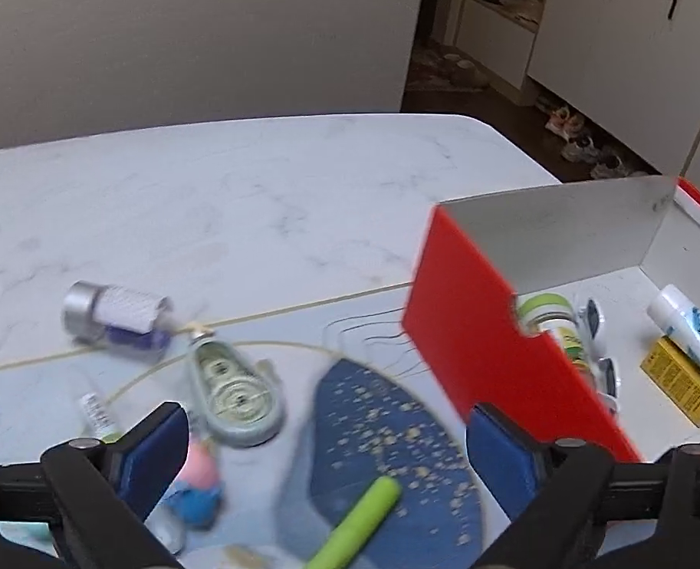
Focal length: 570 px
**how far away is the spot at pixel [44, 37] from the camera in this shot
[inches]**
The depth is 38.3 in.

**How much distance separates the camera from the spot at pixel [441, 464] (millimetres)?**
Approximately 341 mm.

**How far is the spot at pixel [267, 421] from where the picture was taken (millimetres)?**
330 mm or so.

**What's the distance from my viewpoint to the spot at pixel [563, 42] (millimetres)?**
The depth is 2292 mm.

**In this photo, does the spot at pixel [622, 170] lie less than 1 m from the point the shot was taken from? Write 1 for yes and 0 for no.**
0

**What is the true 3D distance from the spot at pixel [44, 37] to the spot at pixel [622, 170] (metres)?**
About 2.148 m, straight-line.

